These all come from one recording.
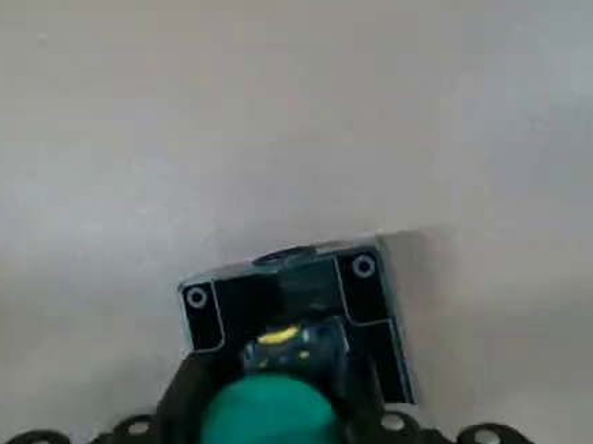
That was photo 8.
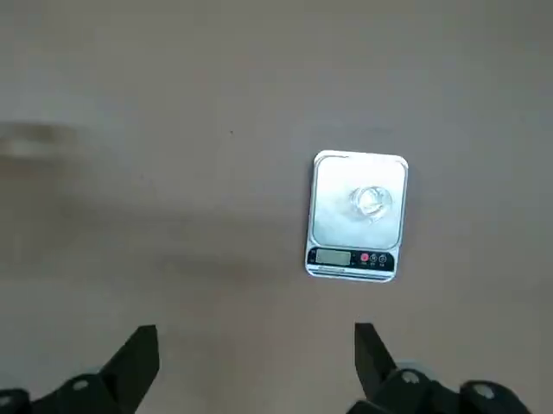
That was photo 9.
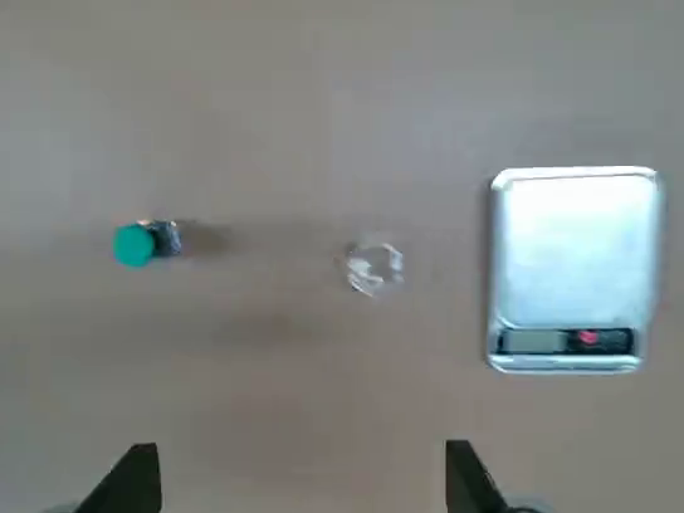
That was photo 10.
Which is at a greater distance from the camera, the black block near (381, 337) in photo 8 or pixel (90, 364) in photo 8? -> pixel (90, 364) in photo 8
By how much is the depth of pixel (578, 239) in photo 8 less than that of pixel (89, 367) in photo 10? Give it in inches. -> 13.9 inches
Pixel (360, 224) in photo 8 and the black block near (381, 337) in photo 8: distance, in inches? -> roughly 1.9 inches
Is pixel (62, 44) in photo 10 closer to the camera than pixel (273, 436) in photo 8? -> no
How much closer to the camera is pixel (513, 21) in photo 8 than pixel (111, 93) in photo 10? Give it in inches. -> 12.1 inches
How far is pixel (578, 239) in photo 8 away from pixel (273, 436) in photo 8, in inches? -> roughly 5.1 inches
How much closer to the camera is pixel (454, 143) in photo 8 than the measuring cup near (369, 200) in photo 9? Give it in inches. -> 12.9 inches
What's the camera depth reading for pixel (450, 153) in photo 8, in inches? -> roughly 7.5 inches
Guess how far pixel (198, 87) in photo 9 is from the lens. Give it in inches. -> roughly 21.4 inches
